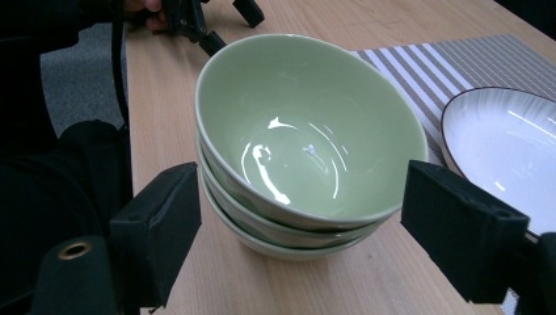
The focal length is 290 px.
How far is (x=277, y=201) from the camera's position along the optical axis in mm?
113

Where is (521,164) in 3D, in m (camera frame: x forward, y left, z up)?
(0.272, -0.234, -0.007)

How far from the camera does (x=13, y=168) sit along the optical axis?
279 mm

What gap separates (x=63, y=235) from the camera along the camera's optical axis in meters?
0.234

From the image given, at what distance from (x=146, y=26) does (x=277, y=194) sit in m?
0.309

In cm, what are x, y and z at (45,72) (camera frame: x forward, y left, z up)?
(121.8, 100.1, 36.4)

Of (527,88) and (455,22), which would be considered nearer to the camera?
(527,88)

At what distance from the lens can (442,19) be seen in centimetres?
44.3

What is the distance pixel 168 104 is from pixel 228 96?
5.46 inches

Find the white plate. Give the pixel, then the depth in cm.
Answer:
(505,151), 28.0 cm

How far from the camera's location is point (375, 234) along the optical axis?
0.724 feet

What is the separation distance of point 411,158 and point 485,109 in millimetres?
209

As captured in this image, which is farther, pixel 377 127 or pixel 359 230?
pixel 377 127

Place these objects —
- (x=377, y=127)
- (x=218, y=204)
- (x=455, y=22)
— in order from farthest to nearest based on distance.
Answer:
1. (x=455, y=22)
2. (x=377, y=127)
3. (x=218, y=204)

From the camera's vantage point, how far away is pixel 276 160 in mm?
194

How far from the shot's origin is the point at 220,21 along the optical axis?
1.258 ft

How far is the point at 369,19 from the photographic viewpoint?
42.2 cm

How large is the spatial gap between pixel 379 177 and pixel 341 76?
0.225 ft
